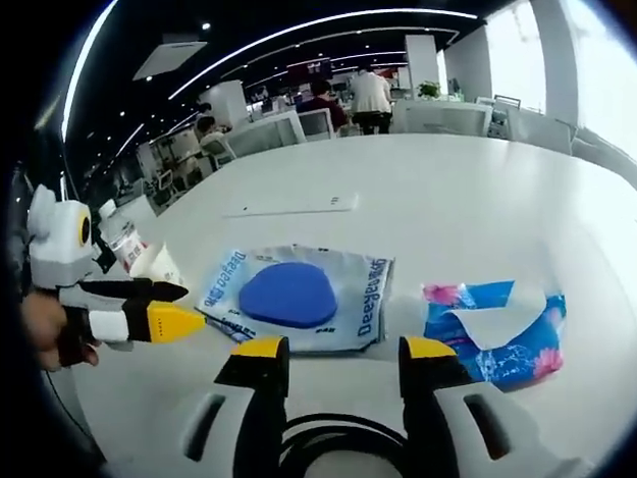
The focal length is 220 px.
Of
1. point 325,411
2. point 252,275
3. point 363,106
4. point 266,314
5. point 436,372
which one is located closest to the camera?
point 436,372

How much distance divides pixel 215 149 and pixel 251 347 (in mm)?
3132

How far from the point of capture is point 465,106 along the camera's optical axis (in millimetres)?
635

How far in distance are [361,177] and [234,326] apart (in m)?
0.381

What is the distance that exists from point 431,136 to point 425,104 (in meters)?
0.176

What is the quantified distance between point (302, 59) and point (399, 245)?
5506mm

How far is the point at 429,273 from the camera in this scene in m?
0.212

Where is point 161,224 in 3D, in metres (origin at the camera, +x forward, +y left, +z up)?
(0.578, 0.523, 0.049)

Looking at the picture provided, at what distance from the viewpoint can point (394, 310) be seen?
0.623 feet

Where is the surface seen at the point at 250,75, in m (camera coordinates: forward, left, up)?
(3.937, 1.757, 3.907)

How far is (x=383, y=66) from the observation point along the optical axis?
355.6 cm

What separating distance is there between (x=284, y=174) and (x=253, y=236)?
0.292 metres

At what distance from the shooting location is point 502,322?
0.086 metres

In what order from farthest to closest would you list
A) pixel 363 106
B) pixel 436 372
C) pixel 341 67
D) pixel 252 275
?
1. pixel 341 67
2. pixel 363 106
3. pixel 252 275
4. pixel 436 372

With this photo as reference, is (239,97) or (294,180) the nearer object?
(294,180)

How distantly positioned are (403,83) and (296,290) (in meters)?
5.007

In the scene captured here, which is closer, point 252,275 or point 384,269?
point 384,269

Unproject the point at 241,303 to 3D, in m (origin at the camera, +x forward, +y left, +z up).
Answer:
(0.227, 0.089, -0.072)

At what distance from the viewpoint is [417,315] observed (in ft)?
0.583

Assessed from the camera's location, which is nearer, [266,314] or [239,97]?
[266,314]

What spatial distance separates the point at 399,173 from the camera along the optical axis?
43.3 cm

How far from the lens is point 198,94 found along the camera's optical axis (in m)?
3.822

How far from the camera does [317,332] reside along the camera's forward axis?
18.2 centimetres
